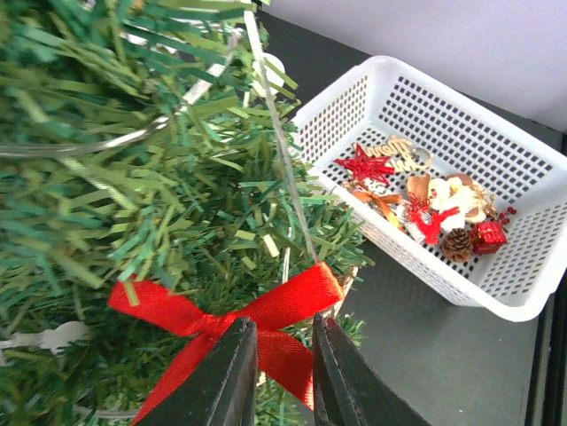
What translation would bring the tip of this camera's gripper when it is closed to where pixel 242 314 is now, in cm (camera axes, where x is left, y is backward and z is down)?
(1.3, -0.6, -0.4)

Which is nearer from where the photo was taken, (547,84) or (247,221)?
(247,221)

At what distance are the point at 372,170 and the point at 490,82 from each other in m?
0.379

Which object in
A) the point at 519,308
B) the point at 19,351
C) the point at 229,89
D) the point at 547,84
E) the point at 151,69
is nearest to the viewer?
the point at 151,69

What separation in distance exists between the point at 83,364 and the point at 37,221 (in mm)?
86

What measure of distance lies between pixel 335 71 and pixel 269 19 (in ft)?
0.643

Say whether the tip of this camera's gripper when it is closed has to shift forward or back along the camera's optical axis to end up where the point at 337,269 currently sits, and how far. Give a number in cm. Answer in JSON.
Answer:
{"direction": "forward", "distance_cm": 7.4}

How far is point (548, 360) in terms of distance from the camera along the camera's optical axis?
0.434 meters

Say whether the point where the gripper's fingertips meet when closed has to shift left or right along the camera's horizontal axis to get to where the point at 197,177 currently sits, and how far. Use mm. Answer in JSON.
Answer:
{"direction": "left", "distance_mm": 29}

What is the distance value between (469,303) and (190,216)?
0.407 m

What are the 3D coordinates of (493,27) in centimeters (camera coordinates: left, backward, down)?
(-37.5, -62.0, -33.8)

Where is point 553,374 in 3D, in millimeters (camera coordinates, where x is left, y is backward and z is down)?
(-330, -426, 197)

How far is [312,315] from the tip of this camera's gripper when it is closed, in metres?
0.009

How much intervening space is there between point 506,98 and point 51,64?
833mm

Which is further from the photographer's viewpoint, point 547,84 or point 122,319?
point 547,84

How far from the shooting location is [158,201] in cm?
8.8

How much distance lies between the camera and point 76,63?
6.6 cm

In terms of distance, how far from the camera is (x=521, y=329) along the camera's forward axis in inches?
17.63

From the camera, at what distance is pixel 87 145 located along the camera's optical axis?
0.228 feet

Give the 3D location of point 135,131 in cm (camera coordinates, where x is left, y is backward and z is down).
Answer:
(3.2, -7.3, -1.8)

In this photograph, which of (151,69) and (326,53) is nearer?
(151,69)

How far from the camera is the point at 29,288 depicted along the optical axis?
0.394ft

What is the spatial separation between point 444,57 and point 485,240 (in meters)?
0.433

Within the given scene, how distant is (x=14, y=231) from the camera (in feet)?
0.239

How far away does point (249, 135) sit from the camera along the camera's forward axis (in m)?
0.118

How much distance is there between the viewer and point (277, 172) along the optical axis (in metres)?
0.105

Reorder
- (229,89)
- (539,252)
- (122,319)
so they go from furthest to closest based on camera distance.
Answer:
(539,252)
(122,319)
(229,89)
